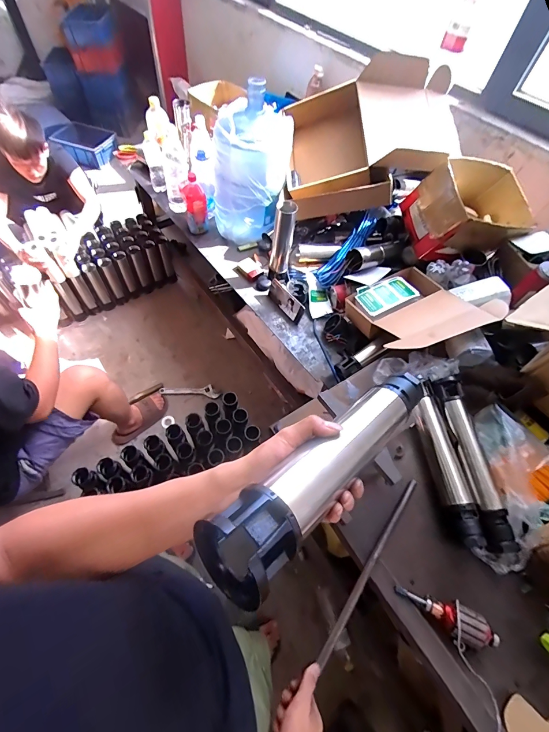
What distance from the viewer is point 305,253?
1192 millimetres

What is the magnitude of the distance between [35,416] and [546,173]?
1925 millimetres

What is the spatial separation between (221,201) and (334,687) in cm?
170.6

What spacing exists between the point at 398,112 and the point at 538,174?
1.881 ft

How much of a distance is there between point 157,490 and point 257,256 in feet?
3.561

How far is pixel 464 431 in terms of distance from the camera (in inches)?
30.99

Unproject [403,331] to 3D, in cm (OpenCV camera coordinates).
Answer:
(34.2, -9.4, 90.6)

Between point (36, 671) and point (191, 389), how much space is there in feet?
4.732

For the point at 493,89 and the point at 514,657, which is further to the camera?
the point at 493,89

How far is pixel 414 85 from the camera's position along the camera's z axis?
1214mm

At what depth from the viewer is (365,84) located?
1.181m

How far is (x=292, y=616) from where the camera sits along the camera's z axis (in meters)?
1.297

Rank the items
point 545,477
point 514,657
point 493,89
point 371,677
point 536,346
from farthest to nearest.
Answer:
point 493,89
point 371,677
point 536,346
point 545,477
point 514,657

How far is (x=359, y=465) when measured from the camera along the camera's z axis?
1.209 feet

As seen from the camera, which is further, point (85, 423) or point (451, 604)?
point (85, 423)

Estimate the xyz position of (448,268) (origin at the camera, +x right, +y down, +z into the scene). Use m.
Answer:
(0.512, -0.292, 1.003)

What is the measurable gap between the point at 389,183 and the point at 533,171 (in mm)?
650

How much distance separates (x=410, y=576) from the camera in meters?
0.702

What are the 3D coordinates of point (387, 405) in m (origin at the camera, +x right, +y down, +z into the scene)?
(0.145, 0.050, 0.444)

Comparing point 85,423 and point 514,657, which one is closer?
point 514,657

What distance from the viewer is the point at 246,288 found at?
1200 millimetres

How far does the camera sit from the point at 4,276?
1508 millimetres

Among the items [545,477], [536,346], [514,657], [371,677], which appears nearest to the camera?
[514,657]
